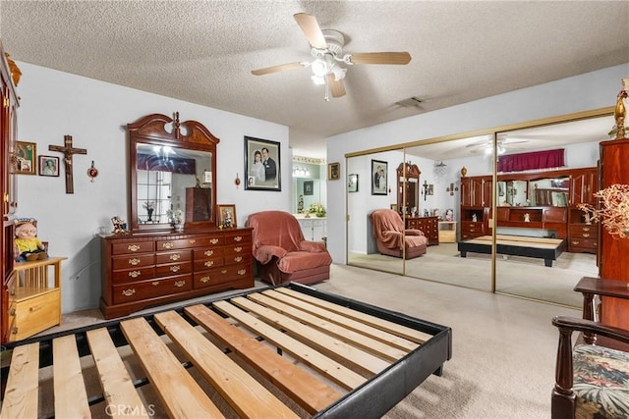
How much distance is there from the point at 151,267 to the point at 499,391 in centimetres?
319

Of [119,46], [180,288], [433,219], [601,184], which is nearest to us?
[601,184]

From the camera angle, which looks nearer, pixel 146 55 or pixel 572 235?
pixel 146 55

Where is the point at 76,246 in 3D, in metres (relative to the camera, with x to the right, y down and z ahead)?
(-2.57, 0.40, 3.05)

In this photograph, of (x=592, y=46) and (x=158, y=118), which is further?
(x=158, y=118)

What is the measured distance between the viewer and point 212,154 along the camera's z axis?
4008 mm

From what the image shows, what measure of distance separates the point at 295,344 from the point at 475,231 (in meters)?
3.83

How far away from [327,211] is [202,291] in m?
3.01

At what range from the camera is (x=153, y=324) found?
5.92ft

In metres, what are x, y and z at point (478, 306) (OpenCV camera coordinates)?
(1.82, 1.08, 3.15)

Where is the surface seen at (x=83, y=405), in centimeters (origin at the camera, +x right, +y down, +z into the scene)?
(-80, 68, 97)

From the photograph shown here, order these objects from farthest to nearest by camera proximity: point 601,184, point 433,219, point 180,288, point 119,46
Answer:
1. point 433,219
2. point 180,288
3. point 119,46
4. point 601,184

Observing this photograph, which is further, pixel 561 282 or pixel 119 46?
pixel 561 282

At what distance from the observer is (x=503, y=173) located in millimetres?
3754

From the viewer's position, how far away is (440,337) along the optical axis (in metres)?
1.42

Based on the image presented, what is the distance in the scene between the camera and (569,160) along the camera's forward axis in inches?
141

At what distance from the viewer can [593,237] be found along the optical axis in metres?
3.66

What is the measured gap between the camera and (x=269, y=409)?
0.95 m

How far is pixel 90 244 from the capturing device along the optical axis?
315 cm

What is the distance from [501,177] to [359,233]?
2.51 metres

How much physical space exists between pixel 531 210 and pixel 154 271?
15.9 ft

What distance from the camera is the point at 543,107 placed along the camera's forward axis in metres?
3.29

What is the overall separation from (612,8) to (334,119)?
3.12 meters
